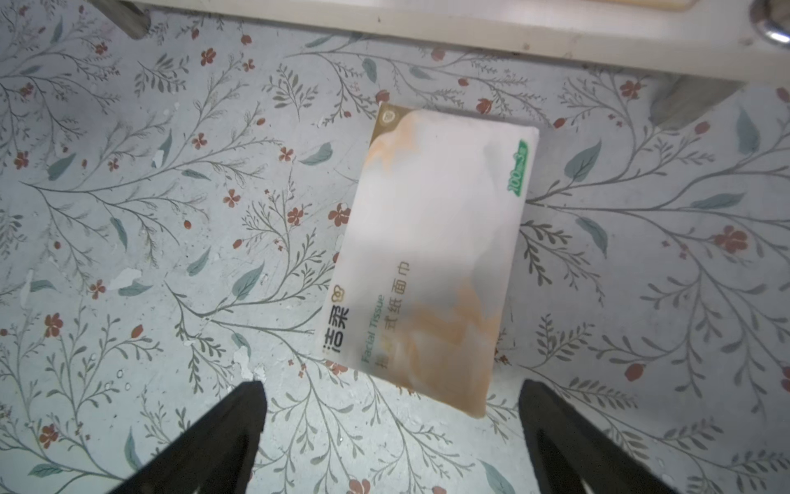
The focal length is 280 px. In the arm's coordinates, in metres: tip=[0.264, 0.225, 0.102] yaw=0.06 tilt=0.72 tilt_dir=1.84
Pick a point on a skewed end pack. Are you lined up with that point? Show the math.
Skewed end pack: pixel (410, 316)
Going straight down, the gripper lands at: (405, 378)
Error right in the image ≈ 0.003 m
Error up in the image ≈ 0.026 m
Image right, in the arm's axes = (cos(yaw), sin(yaw)) = (cos(0.06), sin(0.06)) = (0.998, 0.060)
Image up, in the arm's axes = (-sin(yaw), cos(yaw)) = (-0.060, 0.998)
Move = error right × image right + error up × image up = 0.003 × (0.998, 0.060) + 0.026 × (-0.060, 0.998) = (0.001, 0.026) m
Target = tip + move = (0.264, 0.225) + (0.001, 0.026) = (0.265, 0.251) m
Distance to move = √(0.001² + 0.026²) = 0.026 m
Lined up (within 0.02 m)? 0.026 ≥ 0.02, so no
